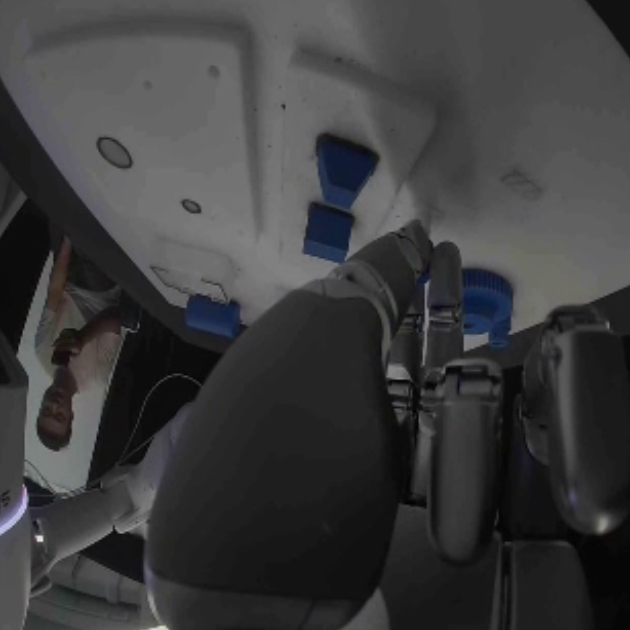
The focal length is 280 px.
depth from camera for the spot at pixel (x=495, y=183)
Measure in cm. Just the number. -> 10
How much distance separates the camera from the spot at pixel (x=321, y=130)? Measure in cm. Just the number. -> 10
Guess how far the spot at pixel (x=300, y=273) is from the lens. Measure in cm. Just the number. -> 23
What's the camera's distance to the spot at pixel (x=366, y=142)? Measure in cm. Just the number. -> 10
